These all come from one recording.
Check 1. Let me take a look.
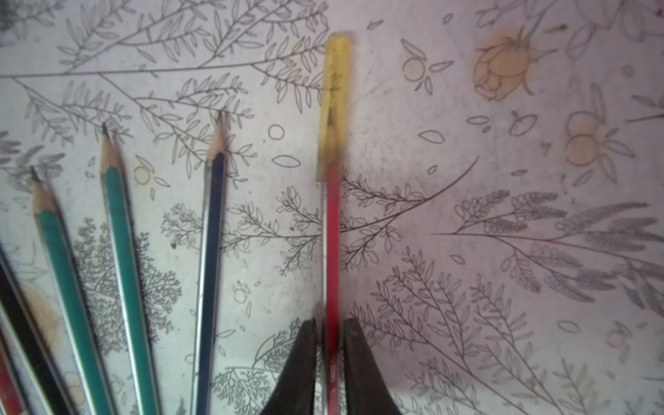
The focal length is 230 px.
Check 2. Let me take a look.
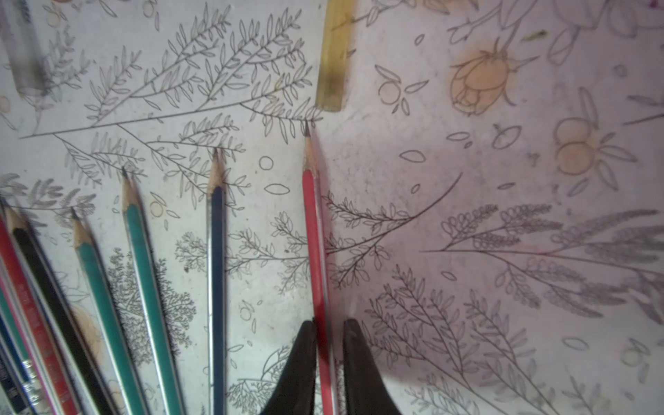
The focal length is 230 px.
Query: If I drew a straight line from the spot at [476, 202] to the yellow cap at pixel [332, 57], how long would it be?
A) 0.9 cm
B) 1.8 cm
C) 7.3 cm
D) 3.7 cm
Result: C
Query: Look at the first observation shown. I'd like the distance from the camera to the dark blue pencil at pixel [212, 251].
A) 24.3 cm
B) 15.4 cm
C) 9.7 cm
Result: C
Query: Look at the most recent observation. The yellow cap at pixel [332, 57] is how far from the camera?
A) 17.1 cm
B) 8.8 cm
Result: B
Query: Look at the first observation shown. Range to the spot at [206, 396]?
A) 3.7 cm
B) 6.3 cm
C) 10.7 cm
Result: C
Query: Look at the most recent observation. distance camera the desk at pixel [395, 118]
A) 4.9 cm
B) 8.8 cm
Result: B
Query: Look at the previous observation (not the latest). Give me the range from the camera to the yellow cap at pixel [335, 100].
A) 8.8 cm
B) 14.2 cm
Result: A
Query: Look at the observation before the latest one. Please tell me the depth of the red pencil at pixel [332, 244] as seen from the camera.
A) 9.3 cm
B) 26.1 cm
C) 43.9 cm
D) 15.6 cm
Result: A
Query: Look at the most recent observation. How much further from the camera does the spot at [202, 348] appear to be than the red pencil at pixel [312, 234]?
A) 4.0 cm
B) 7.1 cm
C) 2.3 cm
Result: C
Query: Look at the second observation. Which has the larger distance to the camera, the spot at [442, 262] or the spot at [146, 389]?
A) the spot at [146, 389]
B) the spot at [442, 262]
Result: A
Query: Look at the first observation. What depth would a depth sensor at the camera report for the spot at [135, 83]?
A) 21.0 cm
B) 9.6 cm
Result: B
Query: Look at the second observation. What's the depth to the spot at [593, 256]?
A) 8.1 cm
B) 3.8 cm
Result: A
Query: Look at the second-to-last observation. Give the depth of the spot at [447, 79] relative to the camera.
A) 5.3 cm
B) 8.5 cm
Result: B
